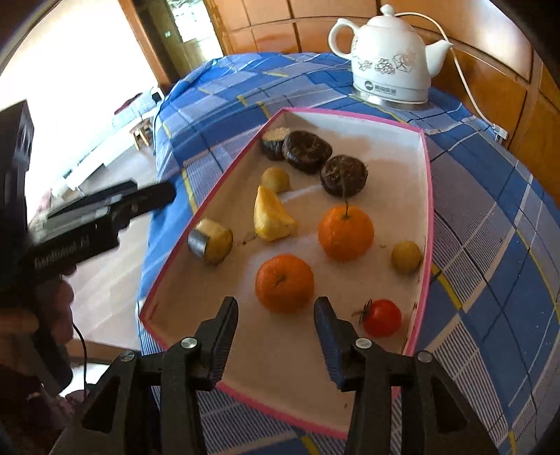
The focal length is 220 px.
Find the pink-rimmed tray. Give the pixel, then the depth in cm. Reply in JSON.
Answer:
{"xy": [427, 182], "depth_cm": 14.9}

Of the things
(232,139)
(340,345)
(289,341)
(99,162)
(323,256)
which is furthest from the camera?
(99,162)

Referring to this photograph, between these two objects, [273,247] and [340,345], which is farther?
[273,247]

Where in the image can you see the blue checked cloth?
[490, 245]

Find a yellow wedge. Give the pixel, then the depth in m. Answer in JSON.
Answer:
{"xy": [271, 218], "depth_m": 0.155}

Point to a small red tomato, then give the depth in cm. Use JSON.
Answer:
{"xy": [381, 317], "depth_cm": 11.6}

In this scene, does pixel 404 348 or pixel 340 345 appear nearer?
pixel 340 345

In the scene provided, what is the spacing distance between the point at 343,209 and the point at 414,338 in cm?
9.8

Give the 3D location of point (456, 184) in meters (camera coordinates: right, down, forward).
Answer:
(0.208, -0.069, 0.175)

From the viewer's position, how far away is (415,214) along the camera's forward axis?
0.164 metres

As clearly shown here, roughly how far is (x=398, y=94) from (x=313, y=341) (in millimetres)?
372

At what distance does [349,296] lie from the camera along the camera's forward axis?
5.78 inches

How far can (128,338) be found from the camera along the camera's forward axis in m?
0.736

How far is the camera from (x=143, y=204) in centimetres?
11.5

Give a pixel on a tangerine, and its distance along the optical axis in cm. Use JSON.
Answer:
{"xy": [284, 282], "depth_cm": 12.7}

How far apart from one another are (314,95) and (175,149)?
0.257 m

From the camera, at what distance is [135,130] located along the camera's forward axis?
1.446 metres

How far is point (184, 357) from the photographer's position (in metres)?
0.066

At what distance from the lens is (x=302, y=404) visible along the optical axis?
116 millimetres

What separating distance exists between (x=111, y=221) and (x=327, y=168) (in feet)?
0.565

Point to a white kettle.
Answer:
(390, 58)

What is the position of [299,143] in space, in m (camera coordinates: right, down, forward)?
(0.024, -0.102, 0.200)

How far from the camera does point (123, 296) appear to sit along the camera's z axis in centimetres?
84.9
